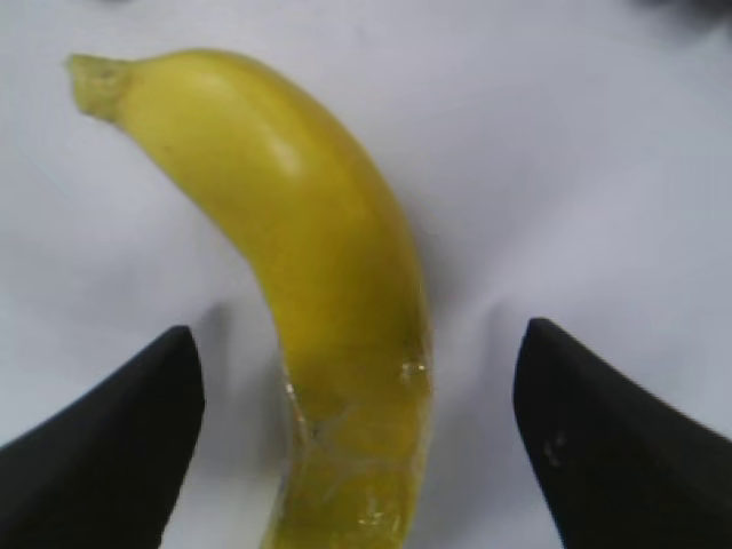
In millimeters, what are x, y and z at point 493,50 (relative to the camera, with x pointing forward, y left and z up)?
(128, -28, 46)

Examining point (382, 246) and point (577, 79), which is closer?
point (382, 246)

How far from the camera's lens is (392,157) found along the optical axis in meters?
0.134

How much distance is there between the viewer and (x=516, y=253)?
14.3 centimetres

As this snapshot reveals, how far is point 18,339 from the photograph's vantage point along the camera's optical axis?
14.2cm

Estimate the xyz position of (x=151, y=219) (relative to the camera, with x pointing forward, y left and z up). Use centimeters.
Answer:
(13.5, 5.2, 0.8)

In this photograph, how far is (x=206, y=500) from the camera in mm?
160

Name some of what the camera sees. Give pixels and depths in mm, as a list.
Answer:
- banana (310, 263): 107 mm

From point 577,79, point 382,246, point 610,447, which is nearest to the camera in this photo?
point 610,447

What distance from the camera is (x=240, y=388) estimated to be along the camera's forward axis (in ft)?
0.491

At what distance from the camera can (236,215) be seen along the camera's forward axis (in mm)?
107

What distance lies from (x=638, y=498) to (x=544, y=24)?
0.099 metres

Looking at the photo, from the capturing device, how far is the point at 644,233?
0.471 feet

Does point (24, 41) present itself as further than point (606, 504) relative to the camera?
Yes

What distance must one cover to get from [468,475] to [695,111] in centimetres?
11.3

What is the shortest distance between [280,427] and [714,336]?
4.74 inches

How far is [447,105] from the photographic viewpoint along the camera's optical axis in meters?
0.131

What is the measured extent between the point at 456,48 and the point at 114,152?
82 millimetres
